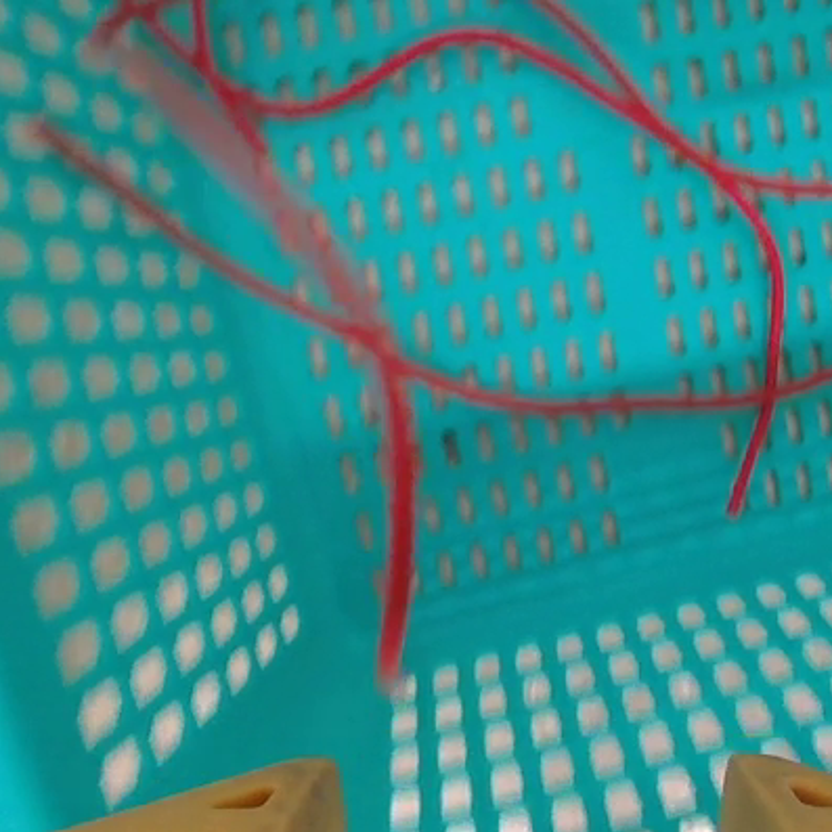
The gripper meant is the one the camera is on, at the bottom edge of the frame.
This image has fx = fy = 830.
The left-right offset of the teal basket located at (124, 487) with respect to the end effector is 7.4 centimeters left.
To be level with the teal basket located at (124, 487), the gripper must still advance 6.4 centimeters.
